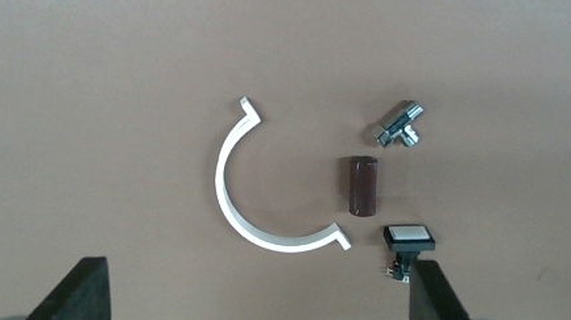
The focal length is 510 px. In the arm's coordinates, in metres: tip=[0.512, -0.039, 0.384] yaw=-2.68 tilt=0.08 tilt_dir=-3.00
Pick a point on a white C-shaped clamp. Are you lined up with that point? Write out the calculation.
White C-shaped clamp: pixel (270, 241)
Spot straight below the gripper: (256, 115)
Gap right in the image ≈ 0.012 m
Gap up in the image ≈ -0.142 m
Image right, in the arm's axes = (cos(yaw), sin(yaw)) = (cos(-2.68), sin(-2.68)) = (-0.895, -0.445)
Image up, in the arm's axes = (-sin(yaw), cos(yaw)) = (0.445, -0.895)
Move = gap right * image right + gap up * image up = 0.012 * (-0.895, -0.445) + (-0.142) * (0.445, -0.895) = (-0.074, 0.122) m
New position = tip + move = (0.512, -0.039) + (-0.074, 0.122) = (0.438, 0.083) m
Distance to move = sqrt((-0.074)^2 + 0.122^2) = 0.143 m
Lined up (within 0.02 m)? 0.143 >= 0.02, so no
